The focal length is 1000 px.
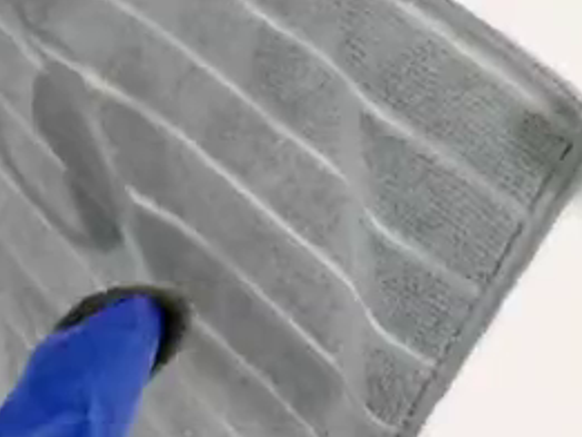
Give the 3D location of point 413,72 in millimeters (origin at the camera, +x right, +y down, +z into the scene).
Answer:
(29, -34, 238)

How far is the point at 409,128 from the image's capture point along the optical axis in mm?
239

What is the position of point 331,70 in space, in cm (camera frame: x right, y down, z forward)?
(1.0, -3.7, 25.3)

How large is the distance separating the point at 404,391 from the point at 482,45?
0.305ft

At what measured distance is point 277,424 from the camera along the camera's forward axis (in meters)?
0.300

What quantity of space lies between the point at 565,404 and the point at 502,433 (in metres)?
0.019

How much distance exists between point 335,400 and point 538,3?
119 mm

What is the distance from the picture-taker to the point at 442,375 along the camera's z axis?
0.865 feet

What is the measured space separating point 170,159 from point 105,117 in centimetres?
3.1

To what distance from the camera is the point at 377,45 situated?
24.3cm

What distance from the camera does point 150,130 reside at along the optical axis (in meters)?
0.305

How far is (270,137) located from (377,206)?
0.038 meters

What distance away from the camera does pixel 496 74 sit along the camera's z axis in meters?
0.236

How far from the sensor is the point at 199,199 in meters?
0.298

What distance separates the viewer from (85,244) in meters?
0.346

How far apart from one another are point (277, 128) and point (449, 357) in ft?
0.248

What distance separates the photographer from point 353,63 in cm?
24.7

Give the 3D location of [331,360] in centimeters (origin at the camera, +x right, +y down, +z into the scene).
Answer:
(1.1, 3.9, 28.1)
